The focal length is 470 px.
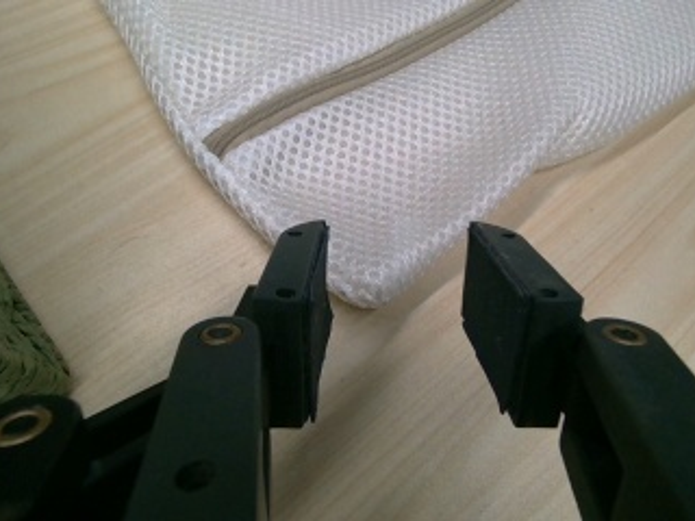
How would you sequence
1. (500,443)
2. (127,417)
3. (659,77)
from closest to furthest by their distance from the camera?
(127,417)
(500,443)
(659,77)

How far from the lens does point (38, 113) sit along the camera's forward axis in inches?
6.47

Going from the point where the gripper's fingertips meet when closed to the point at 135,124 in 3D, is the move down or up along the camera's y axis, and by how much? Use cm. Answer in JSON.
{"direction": "up", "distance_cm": 4.2}

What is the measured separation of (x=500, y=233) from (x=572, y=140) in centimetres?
9.2

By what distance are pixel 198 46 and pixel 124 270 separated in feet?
0.28

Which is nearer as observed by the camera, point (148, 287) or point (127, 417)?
point (127, 417)

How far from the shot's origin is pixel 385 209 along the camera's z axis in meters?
0.15

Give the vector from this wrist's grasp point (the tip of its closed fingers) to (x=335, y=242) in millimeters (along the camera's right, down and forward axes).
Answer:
(-13, -1, 42)

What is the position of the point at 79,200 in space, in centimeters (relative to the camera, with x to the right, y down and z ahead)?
(-8.5, -1.9, 15.2)

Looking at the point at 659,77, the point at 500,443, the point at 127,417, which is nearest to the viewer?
the point at 127,417

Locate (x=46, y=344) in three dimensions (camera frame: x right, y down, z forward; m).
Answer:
(-0.078, 0.022, 0.125)

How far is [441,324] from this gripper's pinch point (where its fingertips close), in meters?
0.05

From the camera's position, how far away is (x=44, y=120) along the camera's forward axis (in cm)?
16.4

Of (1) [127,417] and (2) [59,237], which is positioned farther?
(2) [59,237]

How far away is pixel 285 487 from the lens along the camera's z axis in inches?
4.77

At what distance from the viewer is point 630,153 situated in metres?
0.17

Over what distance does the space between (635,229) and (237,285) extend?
0.14 metres

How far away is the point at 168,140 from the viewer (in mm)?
164

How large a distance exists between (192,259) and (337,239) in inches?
1.77

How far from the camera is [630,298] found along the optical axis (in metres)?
0.15

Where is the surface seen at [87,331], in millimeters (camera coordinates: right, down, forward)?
(-73, 20, 135)

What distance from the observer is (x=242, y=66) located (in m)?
0.17

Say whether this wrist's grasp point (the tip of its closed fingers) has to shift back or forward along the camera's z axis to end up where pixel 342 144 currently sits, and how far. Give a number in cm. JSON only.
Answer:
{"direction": "forward", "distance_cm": 5.6}

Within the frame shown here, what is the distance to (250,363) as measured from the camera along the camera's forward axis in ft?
0.22

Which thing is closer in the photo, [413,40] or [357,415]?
[357,415]

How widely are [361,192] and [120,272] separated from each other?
0.08 meters

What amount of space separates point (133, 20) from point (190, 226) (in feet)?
0.28
